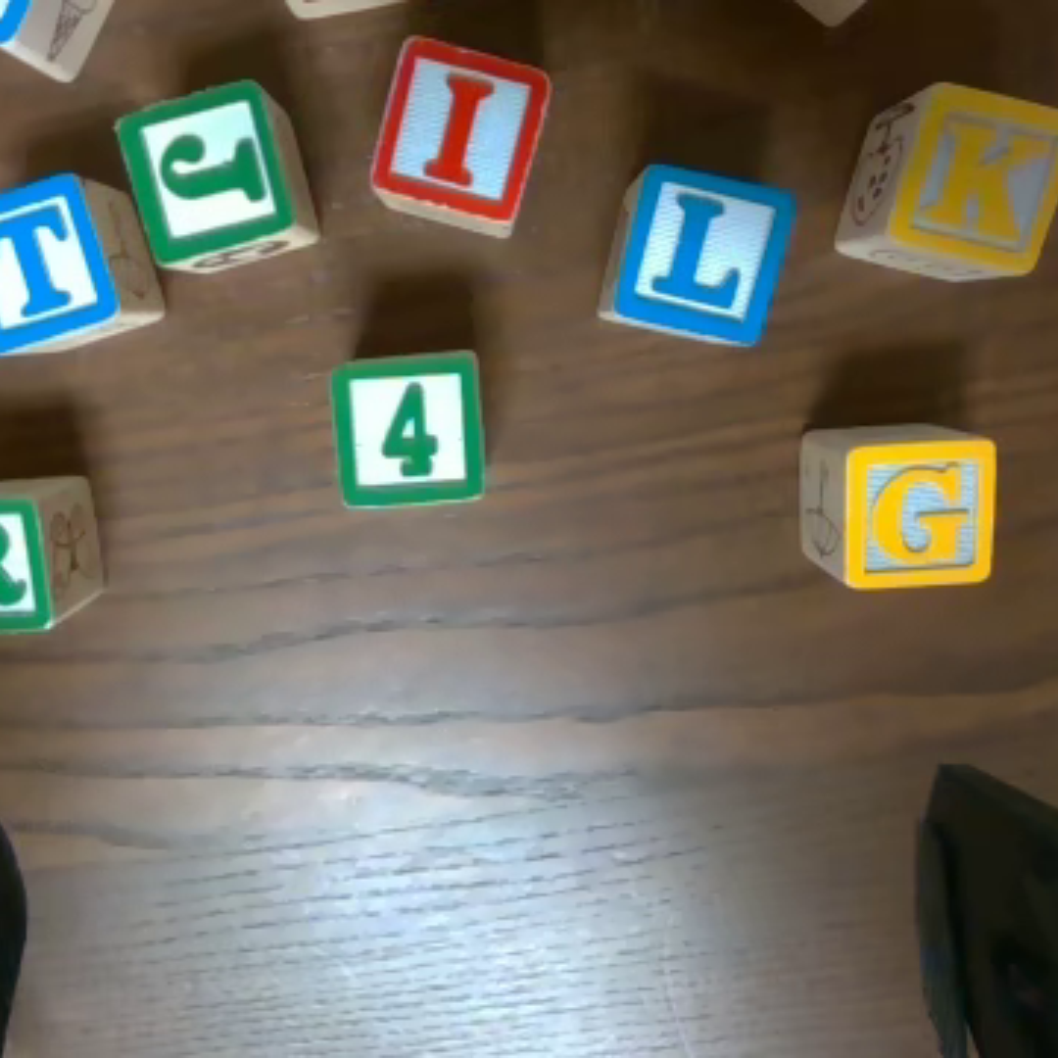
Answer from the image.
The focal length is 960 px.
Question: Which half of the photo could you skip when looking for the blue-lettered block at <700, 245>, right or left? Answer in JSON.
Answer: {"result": "left"}

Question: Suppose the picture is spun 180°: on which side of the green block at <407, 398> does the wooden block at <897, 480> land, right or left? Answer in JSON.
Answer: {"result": "left"}

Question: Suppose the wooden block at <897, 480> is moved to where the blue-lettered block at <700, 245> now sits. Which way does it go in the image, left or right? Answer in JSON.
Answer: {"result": "left"}

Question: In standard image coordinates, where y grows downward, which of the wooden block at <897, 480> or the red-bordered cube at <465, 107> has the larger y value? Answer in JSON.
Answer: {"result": "the wooden block"}

